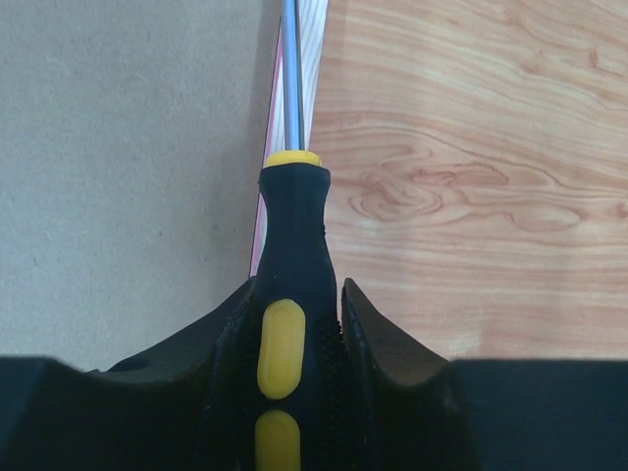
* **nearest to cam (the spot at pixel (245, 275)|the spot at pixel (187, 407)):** spot at pixel (187, 407)
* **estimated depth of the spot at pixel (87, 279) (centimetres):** 14.9
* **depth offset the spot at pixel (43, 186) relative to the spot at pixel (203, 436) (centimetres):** 7.2
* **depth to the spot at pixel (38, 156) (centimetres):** 14.0
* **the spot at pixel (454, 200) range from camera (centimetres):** 19.7
